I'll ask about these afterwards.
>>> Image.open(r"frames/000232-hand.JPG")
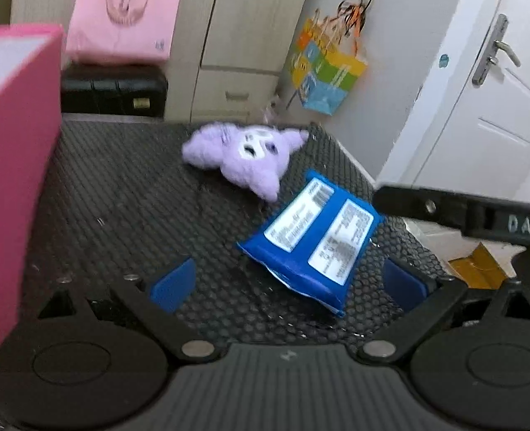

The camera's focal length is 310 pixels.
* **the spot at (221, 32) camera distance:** 927 mm
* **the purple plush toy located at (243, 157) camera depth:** 263 mm
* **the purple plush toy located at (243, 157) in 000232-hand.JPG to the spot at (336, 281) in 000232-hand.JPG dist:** 130 mm
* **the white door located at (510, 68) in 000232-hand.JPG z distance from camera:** 614 mm
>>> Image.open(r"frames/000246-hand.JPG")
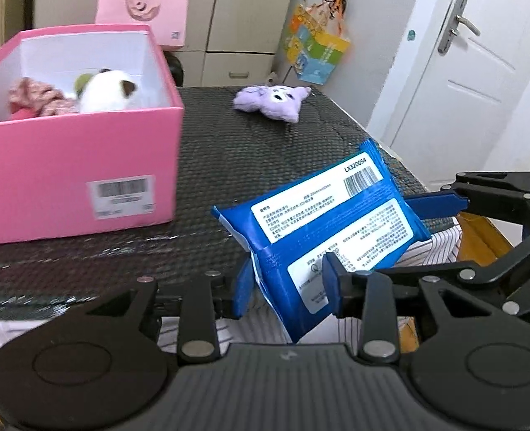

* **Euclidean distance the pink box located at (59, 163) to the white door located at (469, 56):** 1198 mm
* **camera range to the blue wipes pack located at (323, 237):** 174 mm
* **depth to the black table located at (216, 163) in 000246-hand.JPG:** 342 mm
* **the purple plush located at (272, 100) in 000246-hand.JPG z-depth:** 422 mm
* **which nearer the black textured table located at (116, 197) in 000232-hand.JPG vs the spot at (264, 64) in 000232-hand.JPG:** the black textured table located at (116, 197) in 000232-hand.JPG
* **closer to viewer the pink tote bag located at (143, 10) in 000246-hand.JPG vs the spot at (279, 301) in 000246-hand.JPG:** the spot at (279, 301) in 000246-hand.JPG
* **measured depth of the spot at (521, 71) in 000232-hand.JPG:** 632 mm
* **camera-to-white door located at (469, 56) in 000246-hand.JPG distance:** 815 mm
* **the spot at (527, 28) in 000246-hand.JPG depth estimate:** 772 mm
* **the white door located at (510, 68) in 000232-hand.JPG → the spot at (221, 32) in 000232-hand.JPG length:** 952 mm
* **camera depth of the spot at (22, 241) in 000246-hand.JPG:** 199 mm
